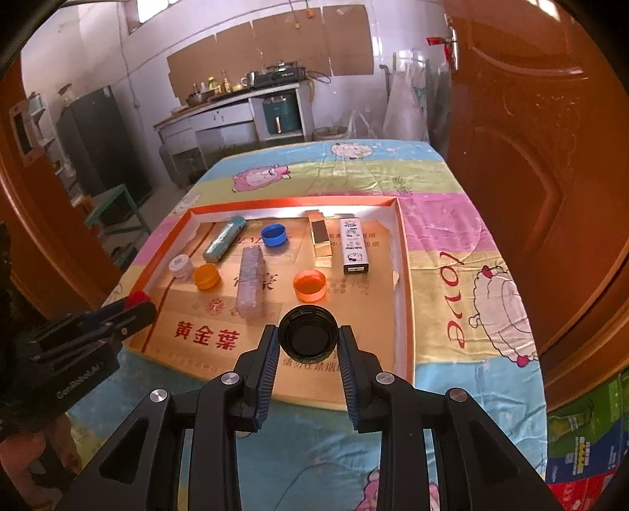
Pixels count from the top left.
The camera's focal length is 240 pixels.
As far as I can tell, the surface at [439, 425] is 6.0 cm from the camera.
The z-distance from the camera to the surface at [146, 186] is 220.0 cm.
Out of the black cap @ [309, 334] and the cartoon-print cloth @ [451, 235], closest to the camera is the black cap.
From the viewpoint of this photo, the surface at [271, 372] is 9.4 cm away.
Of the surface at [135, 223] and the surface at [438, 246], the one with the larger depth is the surface at [135, 223].
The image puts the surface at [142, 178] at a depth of 211.9 cm.
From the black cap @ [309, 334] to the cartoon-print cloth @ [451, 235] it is 23.3 cm.
